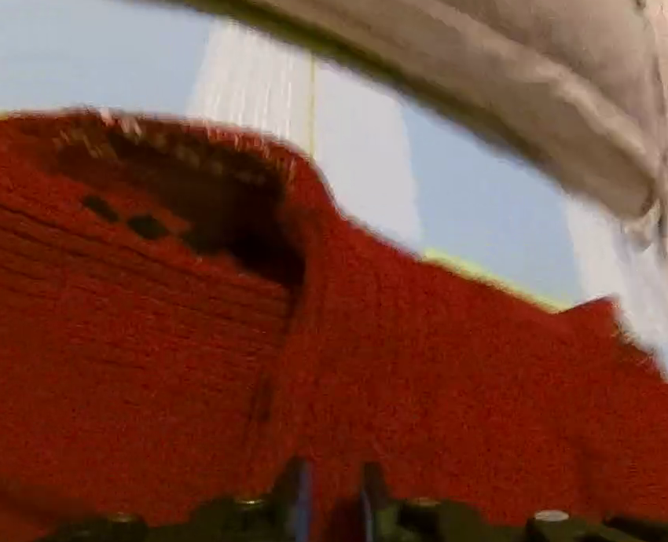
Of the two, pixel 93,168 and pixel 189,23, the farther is pixel 189,23.
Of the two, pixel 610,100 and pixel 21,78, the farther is pixel 610,100.
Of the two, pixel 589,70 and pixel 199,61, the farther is pixel 589,70.
